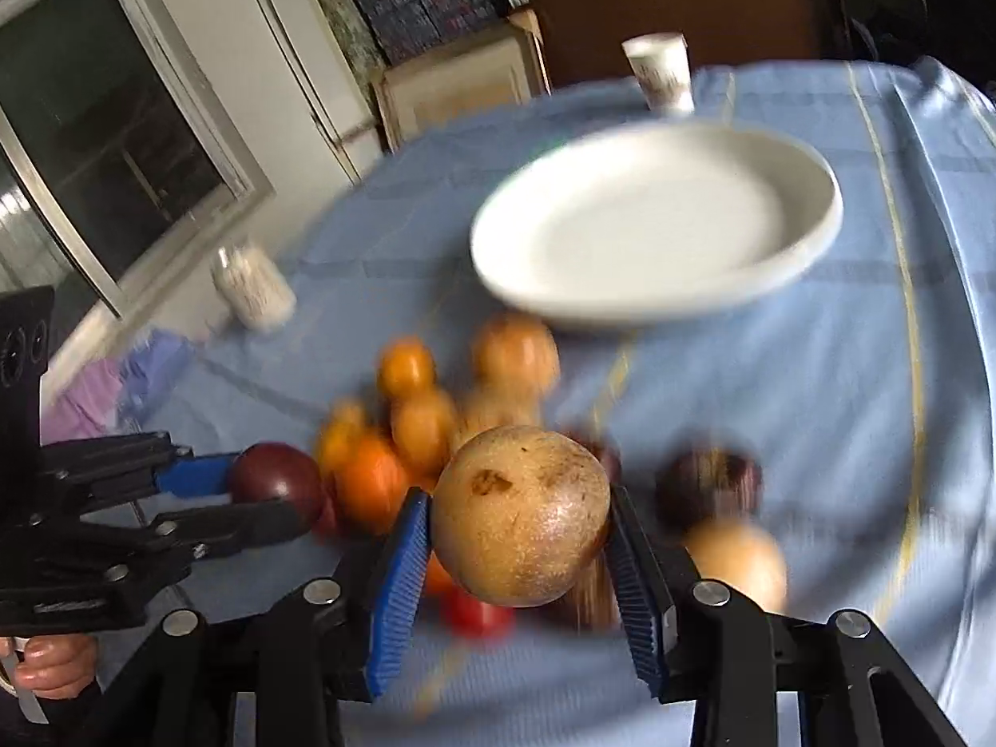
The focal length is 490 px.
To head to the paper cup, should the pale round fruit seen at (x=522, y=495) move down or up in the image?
up

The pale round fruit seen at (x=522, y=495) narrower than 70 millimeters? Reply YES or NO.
YES

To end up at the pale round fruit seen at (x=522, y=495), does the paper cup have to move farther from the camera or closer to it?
closer

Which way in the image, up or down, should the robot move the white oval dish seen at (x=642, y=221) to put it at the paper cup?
up

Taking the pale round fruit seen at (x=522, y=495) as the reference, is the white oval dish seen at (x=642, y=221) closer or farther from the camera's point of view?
farther

